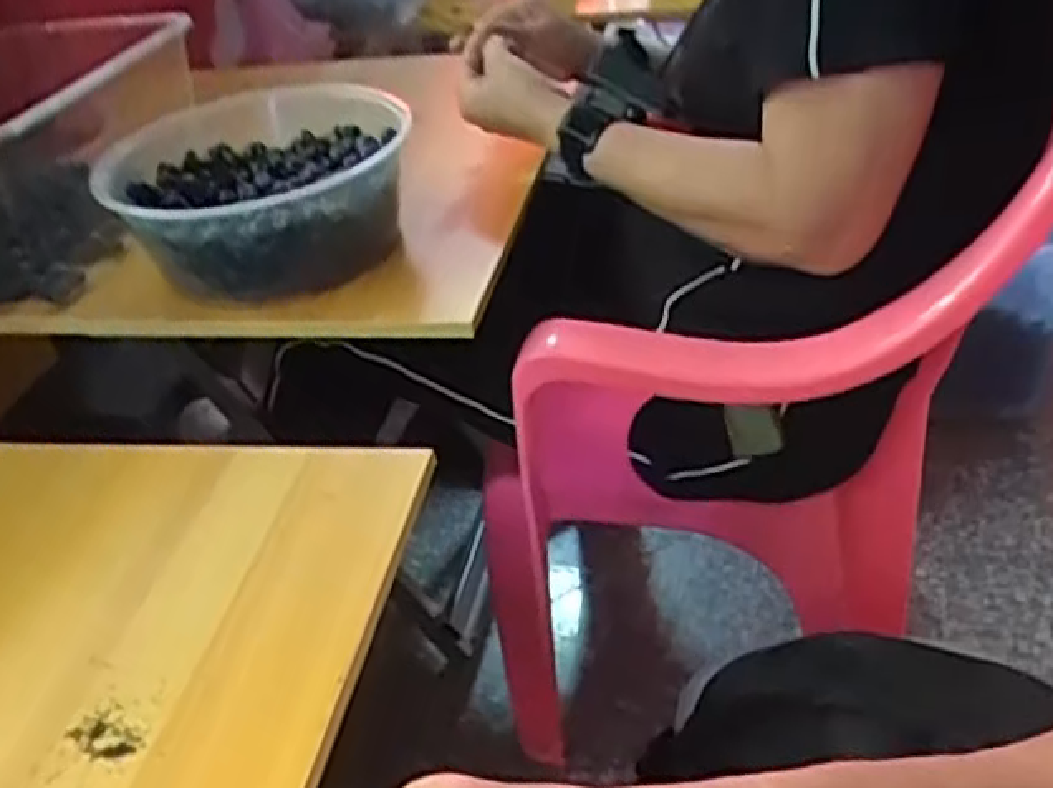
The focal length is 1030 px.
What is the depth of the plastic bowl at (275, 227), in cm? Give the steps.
Opposite edges: (89, 179), (407, 138)
Actual size: about 26.4 cm
Size in pixels = sqrt((407 - 89)^2 + (179 - 138)^2) = 321 px
Depth = focal length * actual size / size in pixels = 1030 * 26.4 / 321 = 84.7 cm
